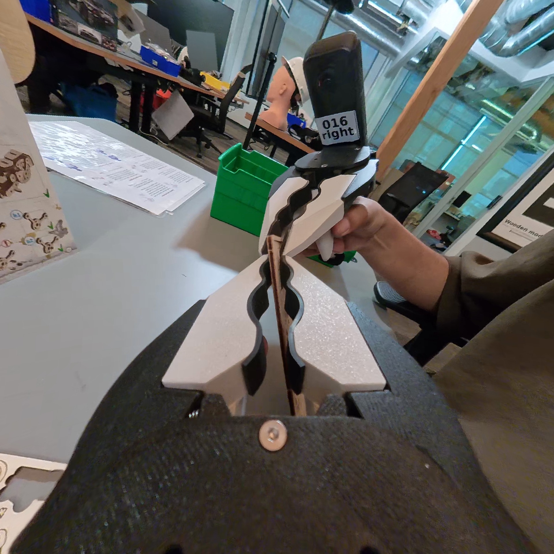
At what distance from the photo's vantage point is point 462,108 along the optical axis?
4852mm

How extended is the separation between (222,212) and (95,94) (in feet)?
9.398

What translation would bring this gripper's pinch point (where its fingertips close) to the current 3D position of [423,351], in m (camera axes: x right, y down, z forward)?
(0.281, 0.158, 0.294)

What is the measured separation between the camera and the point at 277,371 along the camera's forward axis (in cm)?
24.0

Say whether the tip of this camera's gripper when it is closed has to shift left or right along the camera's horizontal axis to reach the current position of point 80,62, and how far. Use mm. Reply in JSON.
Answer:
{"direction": "left", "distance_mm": 1347}

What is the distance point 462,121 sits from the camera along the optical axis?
4.924 m

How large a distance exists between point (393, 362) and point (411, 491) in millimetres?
33

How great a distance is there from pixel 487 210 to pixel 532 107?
1.249 meters

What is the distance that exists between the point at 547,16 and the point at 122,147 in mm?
4023

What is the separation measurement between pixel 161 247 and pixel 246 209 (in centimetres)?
16.6

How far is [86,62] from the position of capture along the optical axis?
1.564m

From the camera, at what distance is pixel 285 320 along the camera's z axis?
0.135 meters

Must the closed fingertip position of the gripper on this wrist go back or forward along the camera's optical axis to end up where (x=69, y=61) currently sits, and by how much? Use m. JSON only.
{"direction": "forward", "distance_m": 1.486}

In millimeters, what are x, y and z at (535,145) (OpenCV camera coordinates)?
(3886, -1970, 3492)

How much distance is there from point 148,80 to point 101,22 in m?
0.493

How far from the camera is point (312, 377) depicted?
0.223 ft

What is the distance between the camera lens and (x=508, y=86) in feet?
11.725

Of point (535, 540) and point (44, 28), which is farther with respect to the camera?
point (44, 28)

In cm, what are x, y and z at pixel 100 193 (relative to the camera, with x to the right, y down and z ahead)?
(-25.6, -12.2, 33.7)

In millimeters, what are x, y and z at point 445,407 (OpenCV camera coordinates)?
(44, 34, 60)

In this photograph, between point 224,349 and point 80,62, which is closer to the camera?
point 224,349

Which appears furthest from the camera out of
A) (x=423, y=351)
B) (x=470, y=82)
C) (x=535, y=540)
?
(x=470, y=82)

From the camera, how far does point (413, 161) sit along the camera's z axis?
16.219 feet

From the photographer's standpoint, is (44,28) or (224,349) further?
(44,28)

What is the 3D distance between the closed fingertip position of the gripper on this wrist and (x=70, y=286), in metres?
0.200

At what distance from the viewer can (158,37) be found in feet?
8.607

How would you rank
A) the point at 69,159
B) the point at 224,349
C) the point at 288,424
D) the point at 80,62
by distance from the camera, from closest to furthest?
1. the point at 288,424
2. the point at 224,349
3. the point at 69,159
4. the point at 80,62
